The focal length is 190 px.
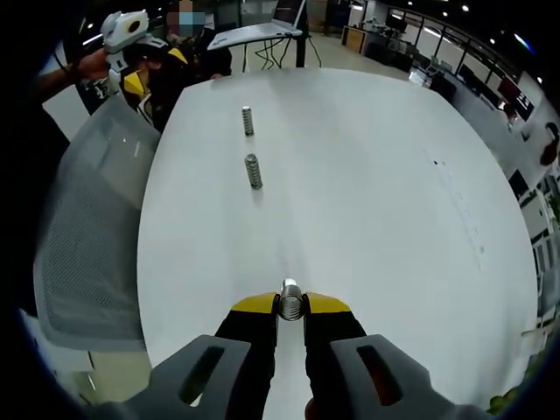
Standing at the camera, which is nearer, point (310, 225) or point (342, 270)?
point (342, 270)

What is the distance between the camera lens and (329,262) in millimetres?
213

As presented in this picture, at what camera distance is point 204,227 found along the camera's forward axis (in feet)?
0.76

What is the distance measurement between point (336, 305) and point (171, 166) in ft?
1.09

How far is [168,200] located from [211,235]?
4.07 inches

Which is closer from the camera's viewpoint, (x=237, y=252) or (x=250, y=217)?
(x=237, y=252)

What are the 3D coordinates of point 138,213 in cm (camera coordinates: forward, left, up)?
(27.9, 29.1, 0.2)

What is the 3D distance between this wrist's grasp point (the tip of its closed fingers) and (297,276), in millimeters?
80

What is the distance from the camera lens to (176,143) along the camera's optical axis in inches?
12.16

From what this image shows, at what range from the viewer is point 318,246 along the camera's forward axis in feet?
0.73

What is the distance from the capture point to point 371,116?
358 millimetres

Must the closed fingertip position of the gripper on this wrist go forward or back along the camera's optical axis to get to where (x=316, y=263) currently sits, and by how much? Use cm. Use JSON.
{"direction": "forward", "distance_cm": 8.7}

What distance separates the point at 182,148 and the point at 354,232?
13.16 inches

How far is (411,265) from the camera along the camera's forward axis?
0.21 meters

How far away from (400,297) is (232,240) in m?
0.23

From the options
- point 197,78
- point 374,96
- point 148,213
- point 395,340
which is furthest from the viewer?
point 197,78

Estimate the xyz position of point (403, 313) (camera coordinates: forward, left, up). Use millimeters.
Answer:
(180, -151, -129)

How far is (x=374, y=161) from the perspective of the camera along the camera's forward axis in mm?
290

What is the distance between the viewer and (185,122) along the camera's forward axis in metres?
0.34

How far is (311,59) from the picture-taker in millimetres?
2337

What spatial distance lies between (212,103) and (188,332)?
0.47m

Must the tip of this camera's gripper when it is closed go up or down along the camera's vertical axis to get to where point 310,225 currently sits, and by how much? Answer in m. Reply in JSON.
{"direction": "up", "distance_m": 0.047}

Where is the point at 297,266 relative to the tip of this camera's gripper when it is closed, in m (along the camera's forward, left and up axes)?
(0.085, -0.009, 0.001)

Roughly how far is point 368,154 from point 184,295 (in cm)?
36.0

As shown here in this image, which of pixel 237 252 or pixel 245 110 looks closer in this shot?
pixel 237 252

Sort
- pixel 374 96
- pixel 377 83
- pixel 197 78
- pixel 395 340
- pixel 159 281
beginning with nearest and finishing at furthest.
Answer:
pixel 395 340 → pixel 159 281 → pixel 374 96 → pixel 377 83 → pixel 197 78

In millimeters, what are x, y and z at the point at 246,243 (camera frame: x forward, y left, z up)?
(222, 50, -36)
